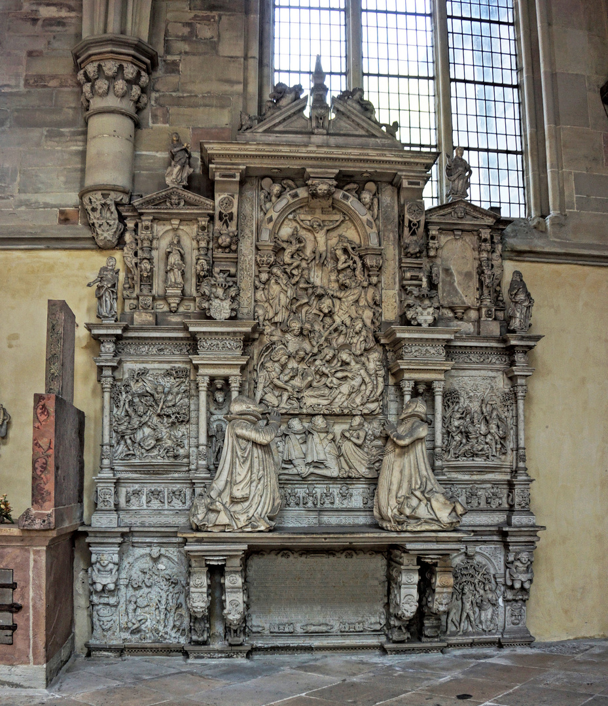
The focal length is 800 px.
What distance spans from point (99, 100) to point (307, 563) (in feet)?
18.5

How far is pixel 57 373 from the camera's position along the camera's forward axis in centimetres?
739

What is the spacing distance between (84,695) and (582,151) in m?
8.18

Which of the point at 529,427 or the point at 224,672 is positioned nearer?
the point at 224,672

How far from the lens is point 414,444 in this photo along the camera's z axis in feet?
26.9

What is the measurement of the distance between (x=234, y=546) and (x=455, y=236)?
4.28 m

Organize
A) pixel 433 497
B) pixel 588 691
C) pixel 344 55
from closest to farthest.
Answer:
pixel 588 691, pixel 433 497, pixel 344 55

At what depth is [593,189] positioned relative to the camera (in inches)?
388

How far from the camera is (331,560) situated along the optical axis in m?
8.40

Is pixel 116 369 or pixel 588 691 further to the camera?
pixel 116 369

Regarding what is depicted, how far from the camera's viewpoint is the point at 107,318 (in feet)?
27.8

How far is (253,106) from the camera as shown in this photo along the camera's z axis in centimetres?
958

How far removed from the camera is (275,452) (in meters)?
8.45

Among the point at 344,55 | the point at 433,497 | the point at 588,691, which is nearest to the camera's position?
the point at 588,691

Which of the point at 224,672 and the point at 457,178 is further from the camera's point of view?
the point at 457,178

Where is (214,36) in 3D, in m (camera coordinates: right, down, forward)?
(-1.07, -3.79, 9.62)

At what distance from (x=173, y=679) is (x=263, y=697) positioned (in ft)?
3.43

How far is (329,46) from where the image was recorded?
1031 centimetres

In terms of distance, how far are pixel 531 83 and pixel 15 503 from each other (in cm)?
802

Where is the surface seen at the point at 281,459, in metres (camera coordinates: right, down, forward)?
(-0.24, 1.14, 8.57)

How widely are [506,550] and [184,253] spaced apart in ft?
15.6

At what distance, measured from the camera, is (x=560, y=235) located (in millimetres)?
9656

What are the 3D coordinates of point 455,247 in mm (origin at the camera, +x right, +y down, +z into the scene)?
(1745, -1215, 9227)
